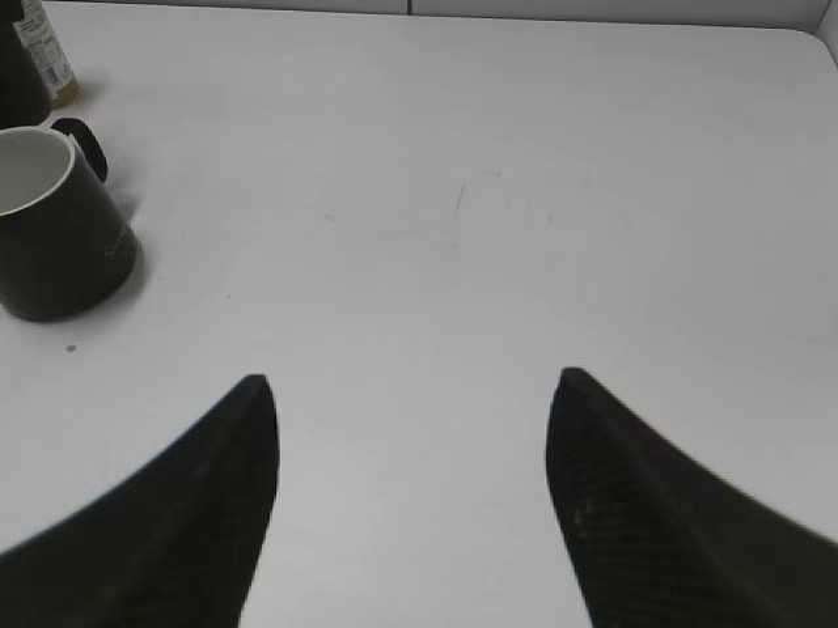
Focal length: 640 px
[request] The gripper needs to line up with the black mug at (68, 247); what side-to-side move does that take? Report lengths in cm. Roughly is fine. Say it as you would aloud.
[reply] Twenty centimetres left
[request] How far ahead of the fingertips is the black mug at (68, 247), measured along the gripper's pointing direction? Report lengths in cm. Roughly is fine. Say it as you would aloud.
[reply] Twenty-six centimetres
